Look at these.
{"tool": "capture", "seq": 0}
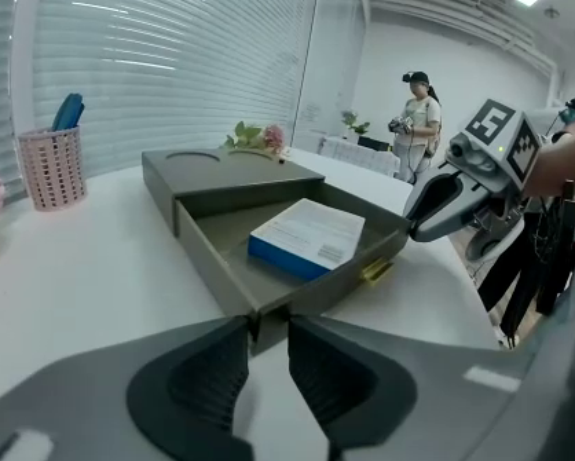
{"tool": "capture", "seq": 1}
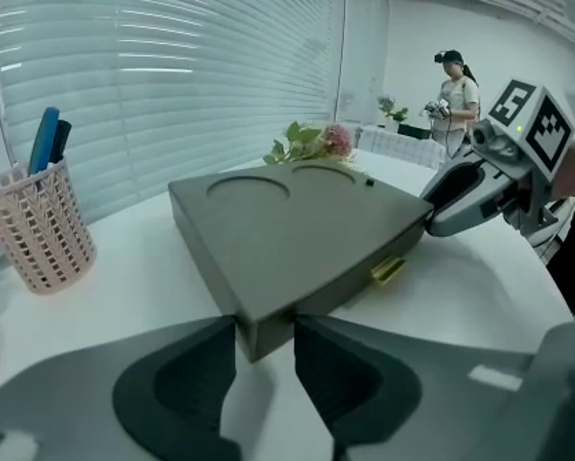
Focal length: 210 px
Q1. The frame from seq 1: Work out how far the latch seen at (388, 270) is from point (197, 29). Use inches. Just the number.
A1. 16.6

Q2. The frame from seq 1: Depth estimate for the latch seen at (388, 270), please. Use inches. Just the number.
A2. 6.5

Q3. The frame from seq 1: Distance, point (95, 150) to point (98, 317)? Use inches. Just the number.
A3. 8.2

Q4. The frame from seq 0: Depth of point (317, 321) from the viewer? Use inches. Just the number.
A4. 3.7

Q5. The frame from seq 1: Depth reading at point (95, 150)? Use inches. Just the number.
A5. 7.3

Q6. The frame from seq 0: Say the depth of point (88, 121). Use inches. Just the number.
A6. 9.1

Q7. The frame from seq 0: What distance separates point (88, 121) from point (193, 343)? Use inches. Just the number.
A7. 16.2

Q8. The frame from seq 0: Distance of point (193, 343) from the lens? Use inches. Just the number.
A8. 2.6

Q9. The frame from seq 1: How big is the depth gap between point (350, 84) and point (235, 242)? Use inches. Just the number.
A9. 35.2

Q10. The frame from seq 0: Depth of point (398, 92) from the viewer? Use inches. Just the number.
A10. 98.1

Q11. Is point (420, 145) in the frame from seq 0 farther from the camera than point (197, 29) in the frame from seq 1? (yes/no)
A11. Yes.

